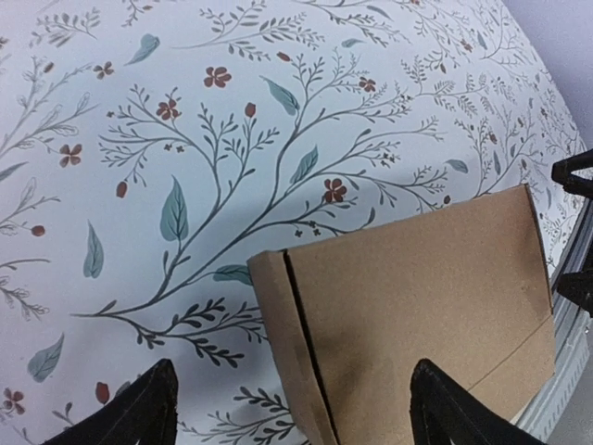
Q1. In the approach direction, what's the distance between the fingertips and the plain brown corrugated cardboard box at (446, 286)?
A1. About 1.6 inches.

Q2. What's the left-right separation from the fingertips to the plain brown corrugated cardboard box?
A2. My estimate is 2.7 inches right.

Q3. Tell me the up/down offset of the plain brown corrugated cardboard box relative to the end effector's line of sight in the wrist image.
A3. I'd say 0.2 inches up.

